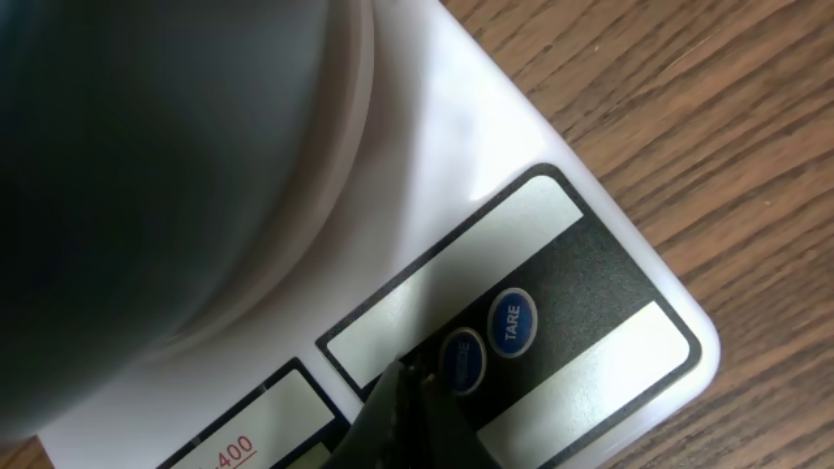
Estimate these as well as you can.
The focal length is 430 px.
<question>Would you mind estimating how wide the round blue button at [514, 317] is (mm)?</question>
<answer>11</answer>
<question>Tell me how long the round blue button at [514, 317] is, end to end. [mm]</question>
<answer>16</answer>
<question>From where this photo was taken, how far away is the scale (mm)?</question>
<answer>96</answer>
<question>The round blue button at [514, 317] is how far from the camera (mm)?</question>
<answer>95</answer>
